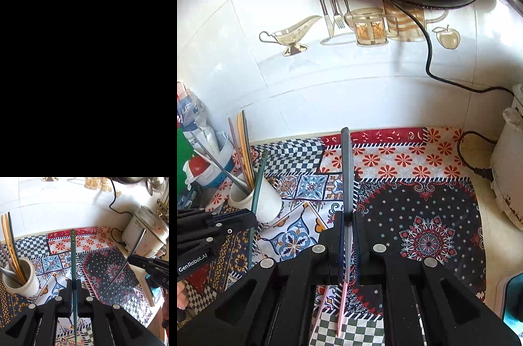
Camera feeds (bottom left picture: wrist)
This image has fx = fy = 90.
Operator: From this vantage point, how far off is the pink chopstick @ (89, 283) (inches)? No need to be exact.
Robot: around 12 in
Operator: From this vantage point, how far off is the patterned cloth @ (109, 268) (inches)? No need to be exact.
Robot: around 14 in
Operator: From this vantage point, how far off is the white cup @ (21, 279) (inches)? No need to be exact.
Robot: around 7 in
Operator: From this vantage point, how far off is the green chopstick @ (73, 259) (inches)? No need to be exact.
Robot: around 5 in
Operator: From this vantage point, how far off is the spot at (106, 243) (inches)? No need to be exact.
Robot: around 18 in
Operator: From this vantage point, how far off is the spot at (59, 271) (inches)? No need to be exact.
Robot: around 11 in
Operator: The spot at (124, 223) — depth (inches)? No need to be exact.
Robot: around 19 in
Operator: Along the optical axis, what's the offset from the spot at (33, 299) to the spot at (106, 222) (inches)? No need to be exact.
Robot: around 8 in
